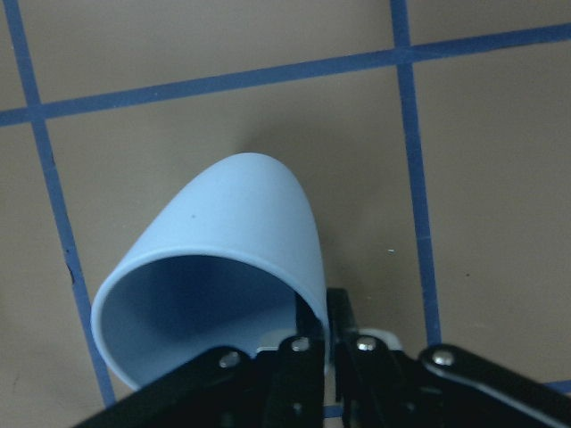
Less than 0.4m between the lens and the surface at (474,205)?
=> yep
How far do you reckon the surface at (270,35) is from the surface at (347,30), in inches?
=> 1.8in
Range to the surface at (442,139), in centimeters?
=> 26.3cm
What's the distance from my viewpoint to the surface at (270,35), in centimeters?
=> 25.6cm
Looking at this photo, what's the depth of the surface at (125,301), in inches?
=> 6.2in
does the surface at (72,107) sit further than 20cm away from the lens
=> yep
